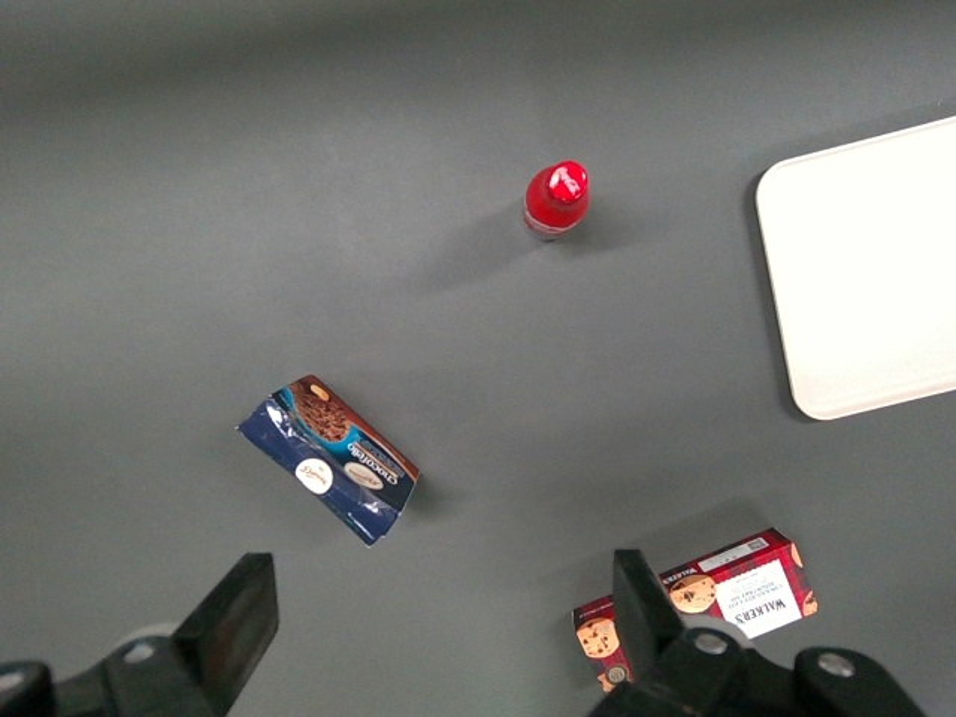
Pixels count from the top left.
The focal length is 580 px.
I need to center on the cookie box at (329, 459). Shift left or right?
left
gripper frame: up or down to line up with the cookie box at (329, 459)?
down
